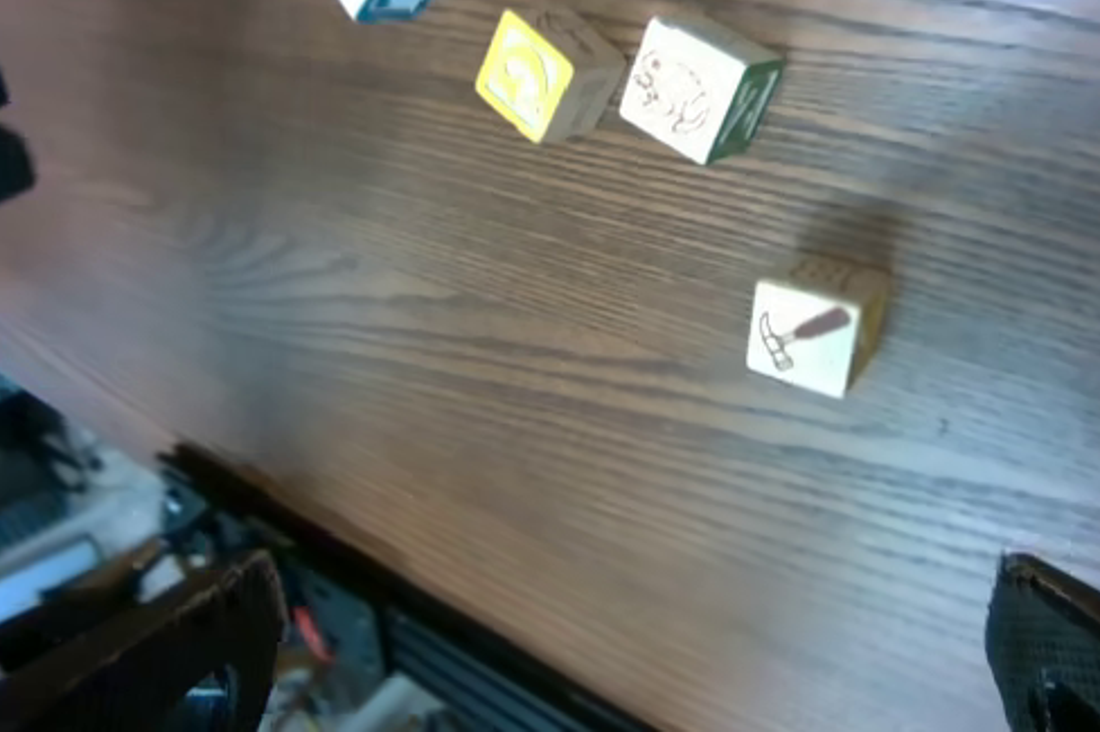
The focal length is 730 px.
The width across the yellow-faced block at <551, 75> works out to 1.6 inches.
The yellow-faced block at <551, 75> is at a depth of 8.6 inches.
